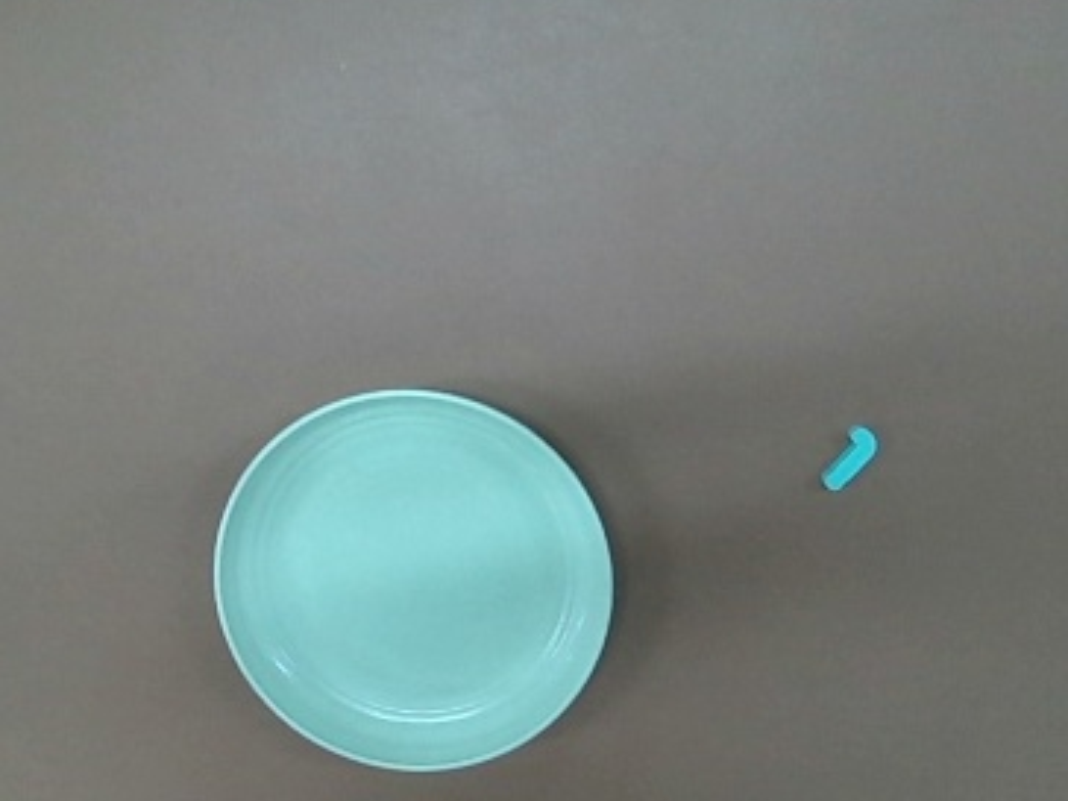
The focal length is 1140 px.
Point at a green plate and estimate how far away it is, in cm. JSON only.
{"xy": [412, 561], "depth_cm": 57.8}
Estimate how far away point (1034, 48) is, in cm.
50.0
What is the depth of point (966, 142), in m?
0.51
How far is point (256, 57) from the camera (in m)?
0.54
